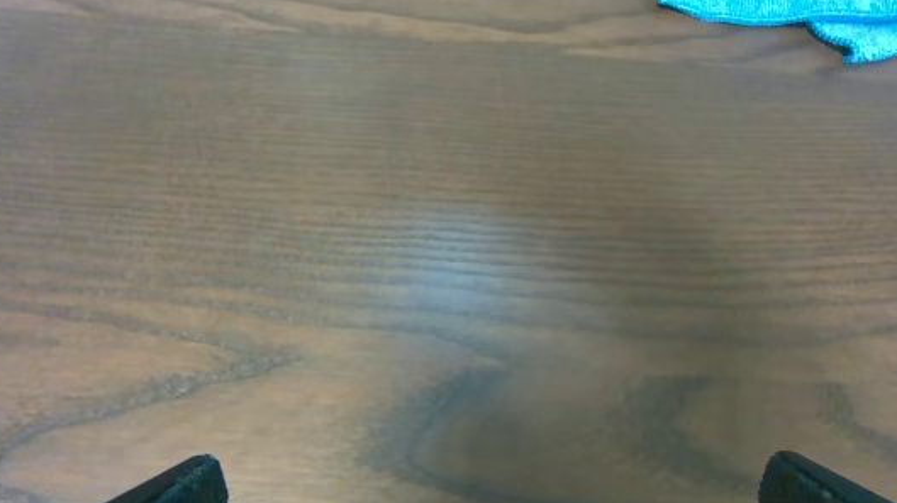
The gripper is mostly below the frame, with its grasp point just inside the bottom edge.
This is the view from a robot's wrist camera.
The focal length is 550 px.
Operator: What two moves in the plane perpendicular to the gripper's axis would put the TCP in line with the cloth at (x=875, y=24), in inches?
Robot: 8.8 inches to the right and 3.2 inches up
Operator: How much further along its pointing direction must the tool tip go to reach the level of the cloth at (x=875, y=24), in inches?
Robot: 11.0 inches
